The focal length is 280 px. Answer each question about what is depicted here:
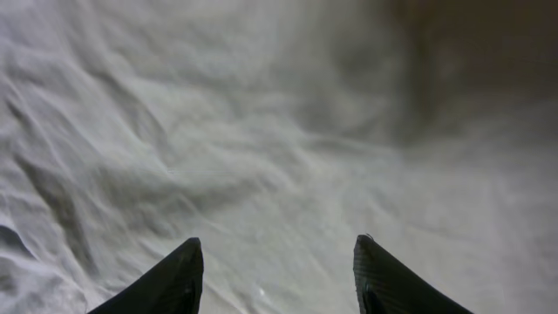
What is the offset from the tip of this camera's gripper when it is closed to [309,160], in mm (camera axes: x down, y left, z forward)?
(-33, -17, 53)

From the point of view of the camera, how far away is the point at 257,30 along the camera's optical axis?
13.2 cm

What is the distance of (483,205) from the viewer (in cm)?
13.0

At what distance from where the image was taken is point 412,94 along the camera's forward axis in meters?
0.122

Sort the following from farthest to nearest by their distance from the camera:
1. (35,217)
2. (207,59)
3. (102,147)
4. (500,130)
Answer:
(35,217) > (102,147) > (207,59) > (500,130)

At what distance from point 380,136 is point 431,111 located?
24mm

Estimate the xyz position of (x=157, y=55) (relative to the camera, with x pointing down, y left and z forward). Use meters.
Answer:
(-0.054, 0.064, 0.151)

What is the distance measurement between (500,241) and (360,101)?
3.75 inches

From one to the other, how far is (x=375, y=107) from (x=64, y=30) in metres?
0.179

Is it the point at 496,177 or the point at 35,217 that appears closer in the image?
the point at 496,177

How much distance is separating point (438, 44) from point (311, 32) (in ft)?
0.170

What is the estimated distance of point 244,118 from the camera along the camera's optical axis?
0.491ft

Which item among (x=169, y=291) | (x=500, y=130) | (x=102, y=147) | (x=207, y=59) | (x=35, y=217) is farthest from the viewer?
(x=35, y=217)

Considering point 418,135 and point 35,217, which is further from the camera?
point 35,217

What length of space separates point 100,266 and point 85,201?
65 mm

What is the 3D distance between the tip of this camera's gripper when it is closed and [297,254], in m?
0.082

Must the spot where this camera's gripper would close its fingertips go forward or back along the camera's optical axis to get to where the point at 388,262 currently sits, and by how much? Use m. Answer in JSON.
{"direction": "back", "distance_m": 0.022}

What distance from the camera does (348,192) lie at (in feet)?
0.485

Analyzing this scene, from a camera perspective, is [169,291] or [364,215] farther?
[364,215]

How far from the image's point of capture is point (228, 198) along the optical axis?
172mm

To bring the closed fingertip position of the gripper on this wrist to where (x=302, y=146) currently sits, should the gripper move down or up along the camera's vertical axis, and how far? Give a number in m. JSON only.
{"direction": "up", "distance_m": 0.040}

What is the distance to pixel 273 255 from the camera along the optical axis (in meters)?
0.178

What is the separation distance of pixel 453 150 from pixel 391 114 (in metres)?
0.032

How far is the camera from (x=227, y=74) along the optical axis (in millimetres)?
144

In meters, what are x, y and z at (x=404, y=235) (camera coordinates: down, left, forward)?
(0.042, -0.067, 0.147)

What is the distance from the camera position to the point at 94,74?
0.168 meters

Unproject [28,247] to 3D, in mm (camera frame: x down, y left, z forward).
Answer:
(85, 231, 261)
